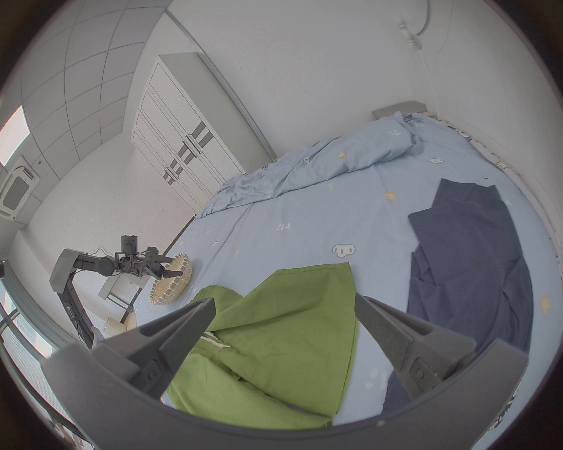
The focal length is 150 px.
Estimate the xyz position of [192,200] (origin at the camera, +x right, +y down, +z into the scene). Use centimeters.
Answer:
(-136.8, -38.2, 214.5)

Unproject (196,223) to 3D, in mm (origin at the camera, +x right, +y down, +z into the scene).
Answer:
(-732, -15, 1213)

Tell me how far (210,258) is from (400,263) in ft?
2.172

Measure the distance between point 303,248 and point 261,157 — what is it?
1498 mm

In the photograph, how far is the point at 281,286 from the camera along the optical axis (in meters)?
0.274

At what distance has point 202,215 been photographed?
1244mm

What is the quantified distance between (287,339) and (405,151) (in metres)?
0.643

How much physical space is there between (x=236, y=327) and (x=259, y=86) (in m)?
1.823

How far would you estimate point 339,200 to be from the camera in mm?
448

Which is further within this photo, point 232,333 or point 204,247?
point 204,247

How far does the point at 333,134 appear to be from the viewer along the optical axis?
1.295 m

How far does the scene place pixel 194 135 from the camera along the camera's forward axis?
124.1 centimetres

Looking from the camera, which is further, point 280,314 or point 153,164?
point 153,164

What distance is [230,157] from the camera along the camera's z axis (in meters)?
1.328

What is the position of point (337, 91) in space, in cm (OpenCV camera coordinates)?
(48.7, -115.7, 99.7)

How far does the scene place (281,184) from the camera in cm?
69.7

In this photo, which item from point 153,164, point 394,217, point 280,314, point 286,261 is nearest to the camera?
point 280,314

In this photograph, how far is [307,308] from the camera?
266mm

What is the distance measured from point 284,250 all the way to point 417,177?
0.440 metres

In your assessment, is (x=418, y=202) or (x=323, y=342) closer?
(x=323, y=342)

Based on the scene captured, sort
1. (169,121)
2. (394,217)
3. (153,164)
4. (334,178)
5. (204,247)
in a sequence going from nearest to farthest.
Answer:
(394,217) < (334,178) < (204,247) < (169,121) < (153,164)

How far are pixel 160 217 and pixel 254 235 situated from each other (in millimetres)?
2435

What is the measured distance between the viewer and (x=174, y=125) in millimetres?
1192
